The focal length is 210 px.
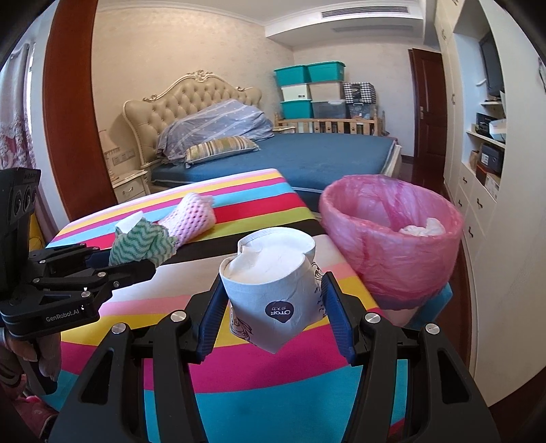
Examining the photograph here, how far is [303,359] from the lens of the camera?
139 millimetres

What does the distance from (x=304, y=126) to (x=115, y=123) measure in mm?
2907

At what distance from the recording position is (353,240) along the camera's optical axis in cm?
23.8

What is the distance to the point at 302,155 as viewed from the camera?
4.071ft

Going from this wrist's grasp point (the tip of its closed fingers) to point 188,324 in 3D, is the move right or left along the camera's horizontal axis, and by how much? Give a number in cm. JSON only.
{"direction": "left", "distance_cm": 3.6}

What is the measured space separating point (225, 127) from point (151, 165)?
34.51 inches

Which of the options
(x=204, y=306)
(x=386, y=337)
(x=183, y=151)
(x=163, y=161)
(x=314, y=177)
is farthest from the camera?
(x=163, y=161)

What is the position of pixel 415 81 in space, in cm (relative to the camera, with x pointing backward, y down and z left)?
(-231.2, -242.8, -237.7)

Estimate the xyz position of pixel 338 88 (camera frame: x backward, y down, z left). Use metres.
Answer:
(-2.672, -2.137, -0.994)

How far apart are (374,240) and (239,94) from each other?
307.6 centimetres

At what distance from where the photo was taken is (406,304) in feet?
0.732

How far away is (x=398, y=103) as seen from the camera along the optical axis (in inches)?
112.54

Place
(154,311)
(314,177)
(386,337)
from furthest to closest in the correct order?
(314,177) > (154,311) > (386,337)

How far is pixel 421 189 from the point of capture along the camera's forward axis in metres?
0.330

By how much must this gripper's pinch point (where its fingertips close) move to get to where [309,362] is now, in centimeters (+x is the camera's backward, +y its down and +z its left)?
(-0.6, 6.9, -2.6)

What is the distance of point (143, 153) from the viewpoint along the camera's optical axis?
1.788 meters

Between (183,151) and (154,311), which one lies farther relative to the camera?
(183,151)

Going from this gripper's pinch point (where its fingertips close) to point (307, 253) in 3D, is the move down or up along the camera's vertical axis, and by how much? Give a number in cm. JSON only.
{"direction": "up", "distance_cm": 2.2}

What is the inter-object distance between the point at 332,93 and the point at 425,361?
3566mm

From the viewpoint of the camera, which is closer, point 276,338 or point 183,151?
point 276,338

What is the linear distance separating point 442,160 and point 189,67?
13.531 feet

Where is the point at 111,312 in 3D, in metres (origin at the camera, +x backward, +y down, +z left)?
(-0.180, 0.106, 0.198)

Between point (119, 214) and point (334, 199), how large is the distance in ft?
1.757

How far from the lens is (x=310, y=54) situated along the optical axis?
3.260 metres

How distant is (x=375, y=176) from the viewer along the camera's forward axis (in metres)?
0.383

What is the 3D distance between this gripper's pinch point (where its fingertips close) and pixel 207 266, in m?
0.148

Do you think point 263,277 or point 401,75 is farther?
point 401,75
